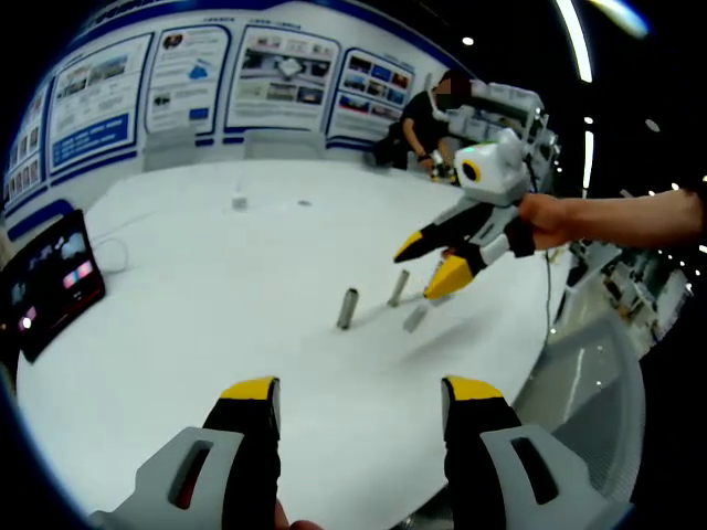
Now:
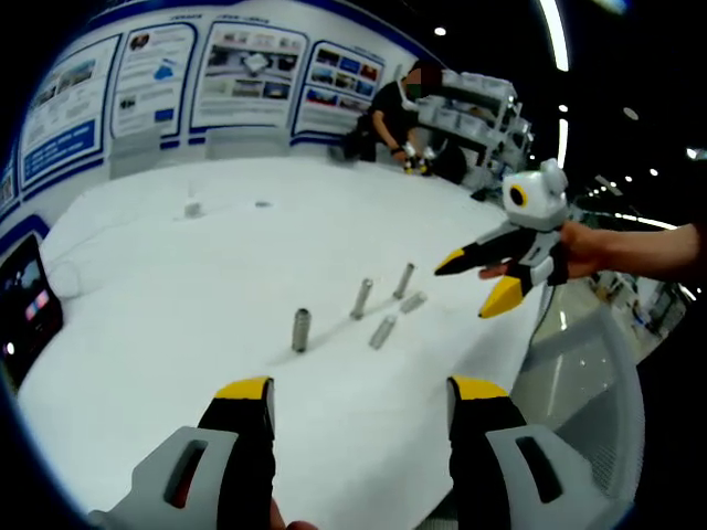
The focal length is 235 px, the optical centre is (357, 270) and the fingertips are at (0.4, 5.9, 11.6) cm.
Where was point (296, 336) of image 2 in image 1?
[343, 313]
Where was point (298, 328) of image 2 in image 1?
[346, 306]
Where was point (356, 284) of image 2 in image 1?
[392, 277]
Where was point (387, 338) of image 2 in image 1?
[419, 324]
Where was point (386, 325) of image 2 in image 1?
[417, 314]
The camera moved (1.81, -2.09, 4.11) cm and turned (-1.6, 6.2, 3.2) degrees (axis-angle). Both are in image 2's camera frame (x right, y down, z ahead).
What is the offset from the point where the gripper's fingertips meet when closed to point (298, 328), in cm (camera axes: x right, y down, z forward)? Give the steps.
Same point in image 1: (346, 306)
Lens distortion: too large to triangulate
Estimated depth ≈ 21.0 cm
Right of the camera ≈ -5.4 cm
Down from the camera ≈ 5.4 cm
Offset = (right, down, depth) - fingertips = (-5.4, 5.4, 21.0) - (0.4, 5.9, 11.6) = (-5.8, -0.5, 9.4) cm
Between the fingers? no
